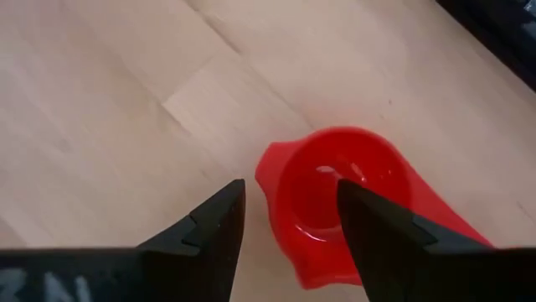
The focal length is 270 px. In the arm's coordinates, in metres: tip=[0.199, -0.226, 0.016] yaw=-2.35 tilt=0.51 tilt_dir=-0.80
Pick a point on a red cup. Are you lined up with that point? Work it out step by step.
Red cup: pixel (314, 197)
Spot straight below the gripper: (289, 197)
Offset right in the image ≈ 0.013 m
Offset up in the image ≈ 0.000 m
Image right, in the arm's axes = (cos(yaw), sin(yaw)) = (cos(-2.35), sin(-2.35)) = (-0.703, -0.711)
Image up, in the arm's axes = (-sin(yaw), cos(yaw)) = (0.711, -0.703)
Move = offset right · image right + offset up · image up = 0.013 · (-0.703, -0.711) + 0.000 · (0.711, -0.703) = (-0.009, -0.009) m
Target = tip + move = (0.199, -0.226) + (-0.009, -0.009) = (0.190, -0.235) m
Distance to move = √((-0.009)² + (-0.009)²) = 0.013 m
Lined up (within 0.02 m)? 0.013 < 0.02, so yes
